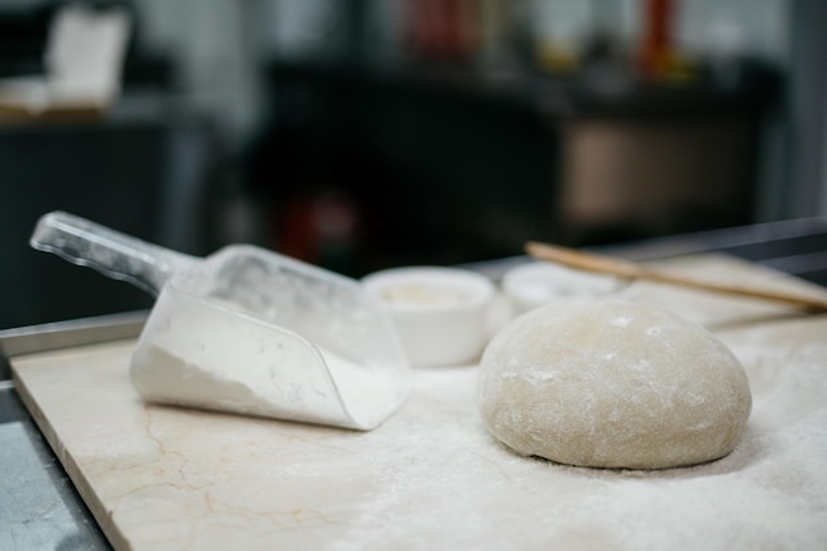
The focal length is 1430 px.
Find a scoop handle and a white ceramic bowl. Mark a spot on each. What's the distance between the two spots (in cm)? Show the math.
Scoop handle: pixel (108, 251), depth: about 103.7 cm
White ceramic bowl: pixel (436, 312), depth: about 109.5 cm
Offset in the image plane: about 24.2 cm
Depth offset = 109.5 - 103.7 = 5.8 cm
Straight-line distance = sqrt(offset in the image plane^2 + depth offset^2) = sqrt(24.2^2 + 5.8^2) = 24.9 cm
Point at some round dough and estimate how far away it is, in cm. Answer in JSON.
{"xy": [613, 387], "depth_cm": 92.8}
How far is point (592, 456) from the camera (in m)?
0.92
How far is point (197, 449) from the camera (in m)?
0.96
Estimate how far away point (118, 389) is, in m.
1.05
